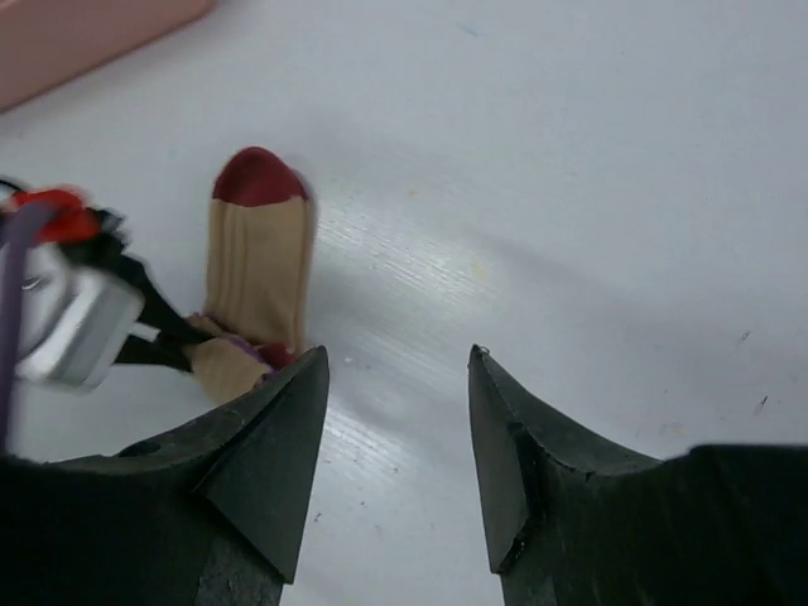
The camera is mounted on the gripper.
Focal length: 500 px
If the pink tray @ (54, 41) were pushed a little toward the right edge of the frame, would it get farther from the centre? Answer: No.
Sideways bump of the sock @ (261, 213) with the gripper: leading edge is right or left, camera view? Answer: Left.
